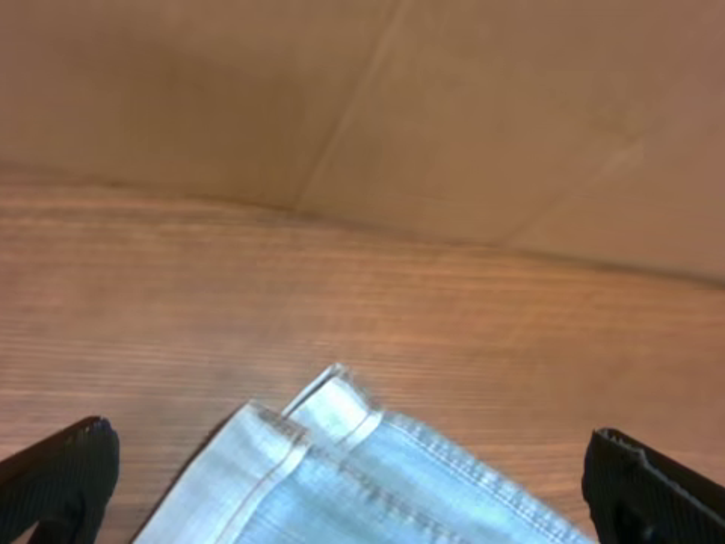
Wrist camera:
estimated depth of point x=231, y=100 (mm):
208
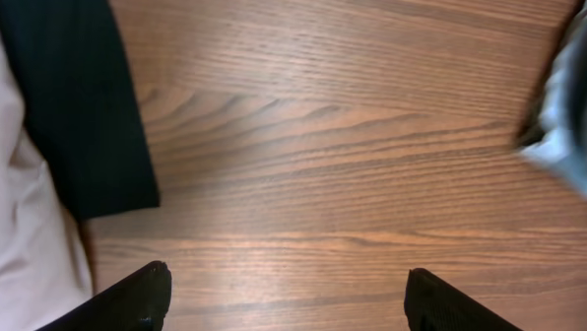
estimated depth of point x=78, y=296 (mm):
234
